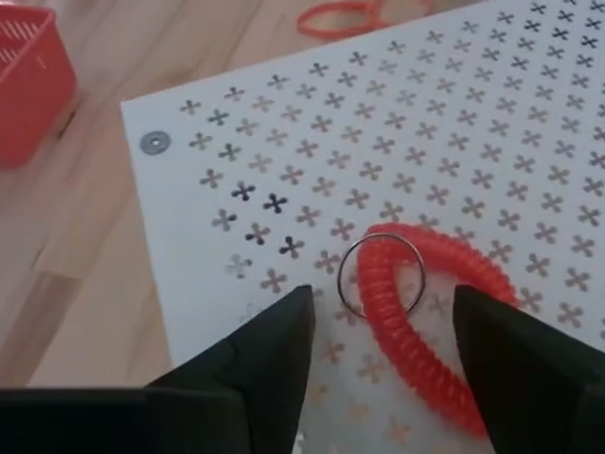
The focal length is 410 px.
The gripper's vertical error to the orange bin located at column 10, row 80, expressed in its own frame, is 5.8 centimetres up.
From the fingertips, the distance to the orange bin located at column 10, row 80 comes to 30.4 centimetres.
